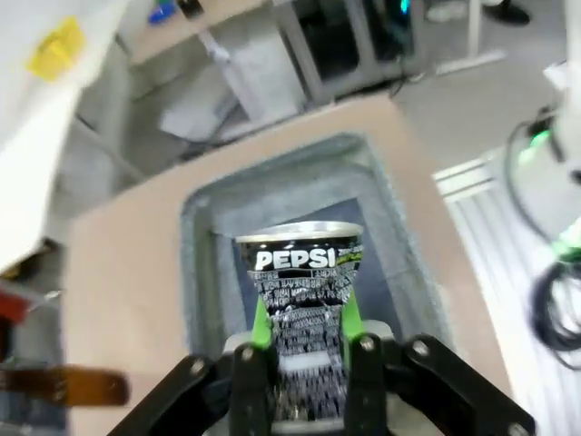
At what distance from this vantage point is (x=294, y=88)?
152.4 centimetres

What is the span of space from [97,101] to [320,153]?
200.7 centimetres

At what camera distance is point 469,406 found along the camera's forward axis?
74 millimetres

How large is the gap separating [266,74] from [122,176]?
1.01 meters

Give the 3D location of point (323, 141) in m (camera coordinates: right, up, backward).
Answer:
(0.034, 0.085, -0.334)

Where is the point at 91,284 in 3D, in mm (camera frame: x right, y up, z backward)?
(-317, -98, -451)

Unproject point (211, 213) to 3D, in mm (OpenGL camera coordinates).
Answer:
(-94, 10, -383)

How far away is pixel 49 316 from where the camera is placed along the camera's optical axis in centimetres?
151.4

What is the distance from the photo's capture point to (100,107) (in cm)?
176.5

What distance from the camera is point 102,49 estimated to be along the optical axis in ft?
3.48

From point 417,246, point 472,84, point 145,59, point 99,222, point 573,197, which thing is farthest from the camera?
point 472,84

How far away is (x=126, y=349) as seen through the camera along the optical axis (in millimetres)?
384

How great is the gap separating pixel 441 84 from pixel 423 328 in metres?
1.58

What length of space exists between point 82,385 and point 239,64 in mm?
1373

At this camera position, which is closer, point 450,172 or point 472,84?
point 450,172

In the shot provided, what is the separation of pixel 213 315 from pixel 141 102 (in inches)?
88.04

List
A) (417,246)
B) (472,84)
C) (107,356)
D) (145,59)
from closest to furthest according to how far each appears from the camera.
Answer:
(417,246), (107,356), (145,59), (472,84)

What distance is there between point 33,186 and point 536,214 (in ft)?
3.46

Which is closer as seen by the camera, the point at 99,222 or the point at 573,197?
the point at 573,197

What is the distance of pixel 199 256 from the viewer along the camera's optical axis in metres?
0.35

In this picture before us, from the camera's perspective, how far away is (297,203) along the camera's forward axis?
1.255 ft

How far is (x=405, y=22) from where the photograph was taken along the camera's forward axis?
1.29 m

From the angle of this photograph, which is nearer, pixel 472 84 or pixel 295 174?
pixel 295 174
